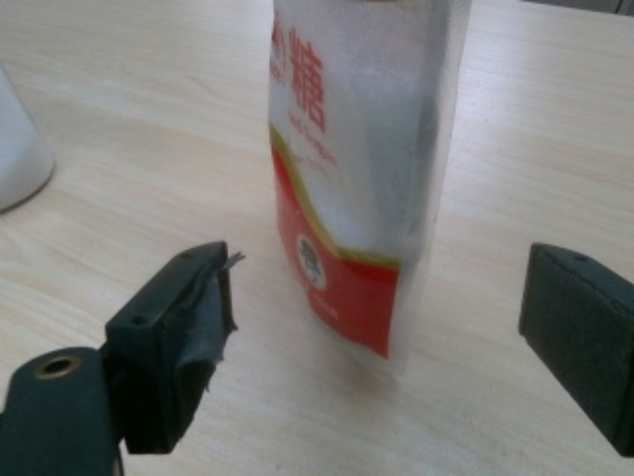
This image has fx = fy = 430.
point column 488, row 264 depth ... 207 mm
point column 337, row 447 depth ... 151 mm
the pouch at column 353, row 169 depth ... 113 mm
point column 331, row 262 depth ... 142 mm
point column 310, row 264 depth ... 162 mm
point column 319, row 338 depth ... 182 mm
